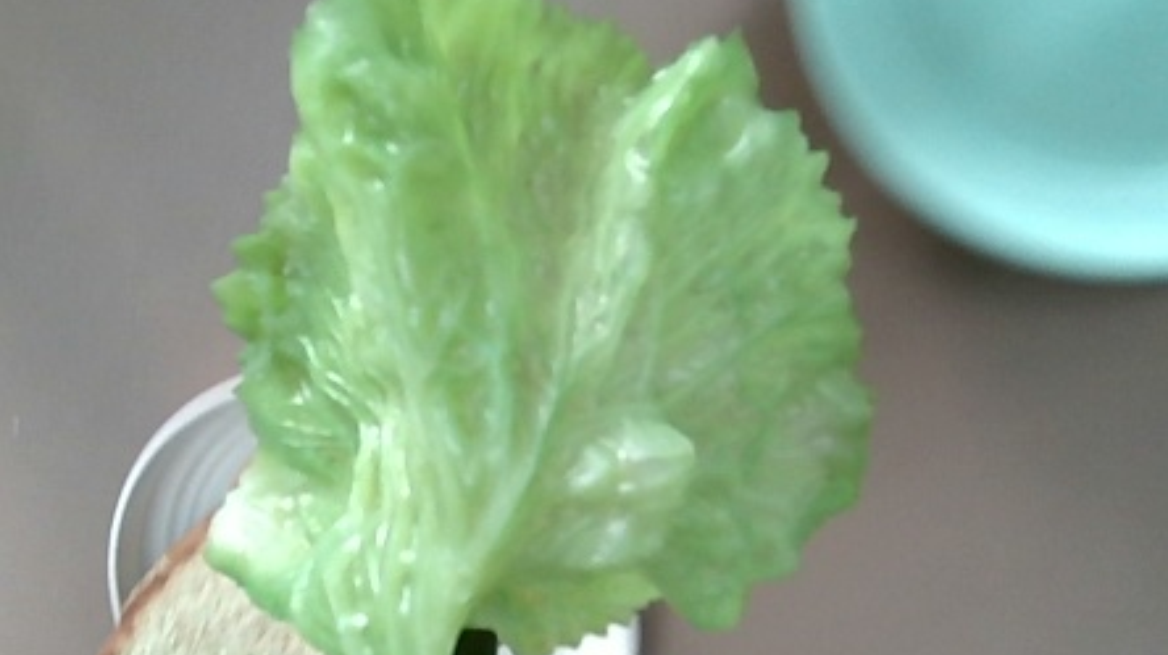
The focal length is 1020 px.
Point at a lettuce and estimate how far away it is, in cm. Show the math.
Position in the image: (537, 303)
Edges: (248, 589), (754, 68)
Size in the image = √((754 − 248)² + (589 − 68)²) = 726 px
True size ≈ 10.5 cm
Depth = focal length × true size ÷ size in the image = 1020 × 10.5 ÷ 726 = 14.8 cm
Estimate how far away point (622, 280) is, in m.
0.137
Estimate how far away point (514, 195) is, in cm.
13.7
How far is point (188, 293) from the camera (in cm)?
37.4
